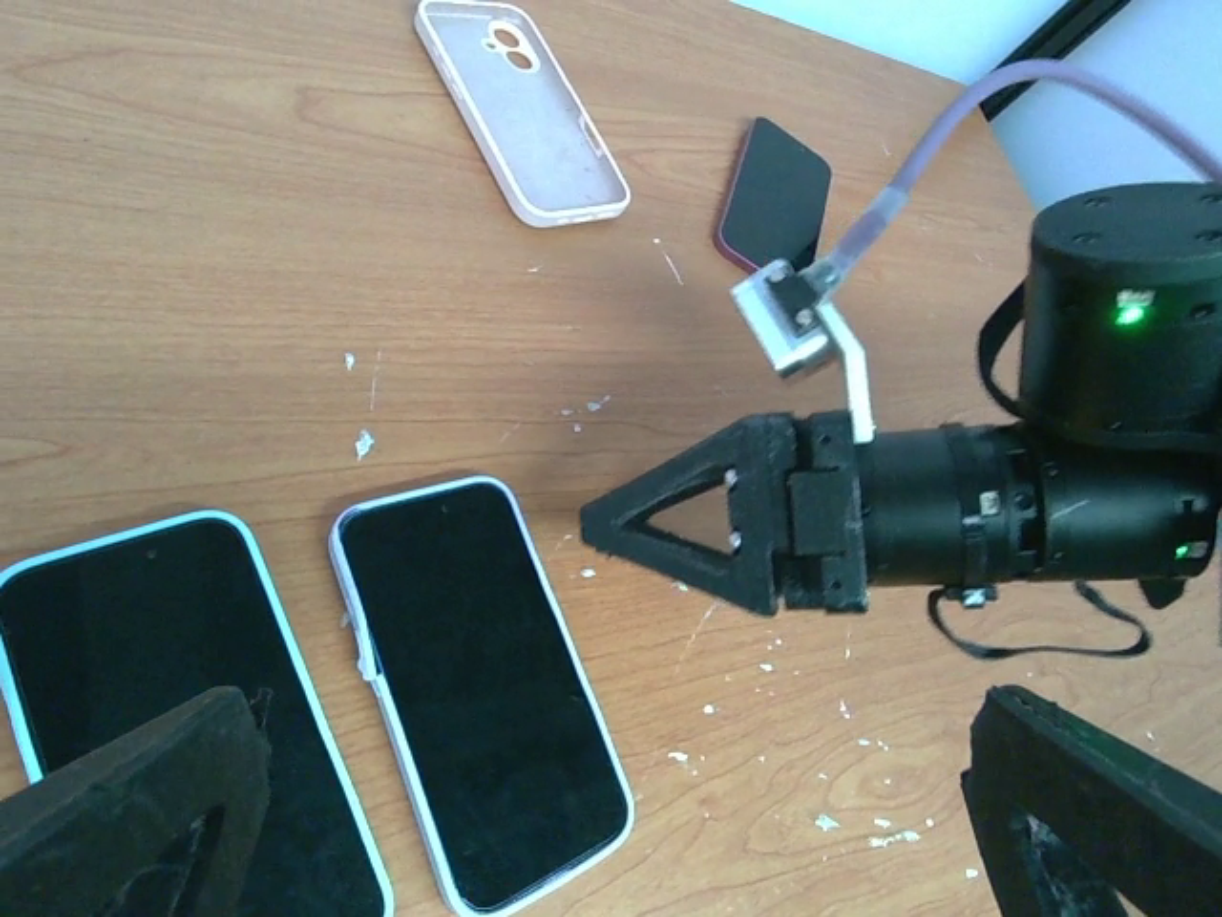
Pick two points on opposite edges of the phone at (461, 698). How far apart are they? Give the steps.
Actual size ≈ 7.5 cm
Endpoints: (388, 725), (577, 657)
Apparent size = √((577 − 388)² + (725 − 657)²) = 201 px
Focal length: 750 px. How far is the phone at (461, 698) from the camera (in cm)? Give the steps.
Depth = focal length × actual size / apparent size = 750 × 7.5 / 201 = 28.0 cm
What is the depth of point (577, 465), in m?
0.35
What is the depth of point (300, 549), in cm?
27.3
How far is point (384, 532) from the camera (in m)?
0.28
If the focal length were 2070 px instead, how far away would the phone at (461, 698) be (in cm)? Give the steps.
Depth = focal length × actual size / apparent size = 2070 × 7.5 / 201 = 77.2 cm
